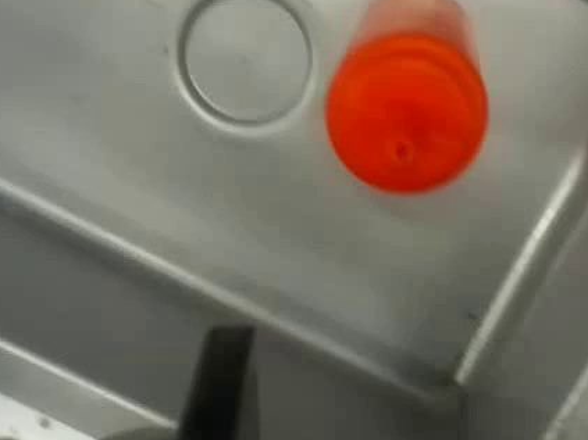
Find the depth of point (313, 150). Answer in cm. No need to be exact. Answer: Depth: 30 centimetres.
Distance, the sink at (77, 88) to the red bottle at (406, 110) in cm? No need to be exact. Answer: Close to 13 centimetres.
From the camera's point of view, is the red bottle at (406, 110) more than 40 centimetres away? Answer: No
